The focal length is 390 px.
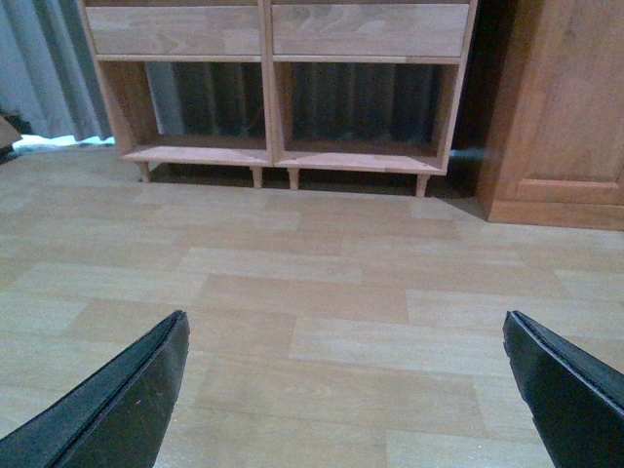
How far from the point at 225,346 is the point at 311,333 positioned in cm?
17.6

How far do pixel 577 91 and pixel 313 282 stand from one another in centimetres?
85.6

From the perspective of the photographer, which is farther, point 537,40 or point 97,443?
point 537,40

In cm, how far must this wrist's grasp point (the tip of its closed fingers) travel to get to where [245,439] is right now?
60.3

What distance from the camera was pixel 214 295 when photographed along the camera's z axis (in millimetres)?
904

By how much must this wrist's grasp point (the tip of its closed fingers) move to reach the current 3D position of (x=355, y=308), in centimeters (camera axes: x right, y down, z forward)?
(9.0, 13.6, 77.2)

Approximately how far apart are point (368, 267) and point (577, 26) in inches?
30.70

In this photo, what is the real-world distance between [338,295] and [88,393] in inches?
33.50

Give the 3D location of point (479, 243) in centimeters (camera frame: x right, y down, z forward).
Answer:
(47.3, 1.4, 109.2)

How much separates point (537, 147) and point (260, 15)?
88.0 centimetres

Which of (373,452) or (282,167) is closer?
(373,452)

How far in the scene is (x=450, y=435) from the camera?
0.617 meters

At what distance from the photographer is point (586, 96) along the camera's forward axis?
1.015 m

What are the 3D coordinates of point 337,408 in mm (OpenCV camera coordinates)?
(45, 291, 662)

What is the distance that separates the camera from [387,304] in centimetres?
88.3

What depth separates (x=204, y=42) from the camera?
1.168 m

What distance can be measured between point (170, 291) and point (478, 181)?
3.405 ft

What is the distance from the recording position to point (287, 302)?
0.888 m

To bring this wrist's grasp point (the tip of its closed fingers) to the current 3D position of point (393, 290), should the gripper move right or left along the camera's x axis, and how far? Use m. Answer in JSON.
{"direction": "right", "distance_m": 0.187}

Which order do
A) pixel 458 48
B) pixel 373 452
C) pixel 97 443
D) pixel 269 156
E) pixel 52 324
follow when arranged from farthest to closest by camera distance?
pixel 269 156
pixel 458 48
pixel 52 324
pixel 373 452
pixel 97 443

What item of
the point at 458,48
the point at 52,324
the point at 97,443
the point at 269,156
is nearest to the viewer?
the point at 97,443

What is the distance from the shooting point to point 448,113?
1241 millimetres

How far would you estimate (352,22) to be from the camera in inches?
43.39

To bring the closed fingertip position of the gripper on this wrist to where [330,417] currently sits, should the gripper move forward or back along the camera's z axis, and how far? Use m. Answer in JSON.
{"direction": "forward", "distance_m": 0.545}

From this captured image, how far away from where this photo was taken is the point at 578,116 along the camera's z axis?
1.044 metres

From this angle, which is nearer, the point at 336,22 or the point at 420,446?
the point at 420,446

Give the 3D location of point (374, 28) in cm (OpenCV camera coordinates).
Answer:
(18.0, -59.9, 110.1)
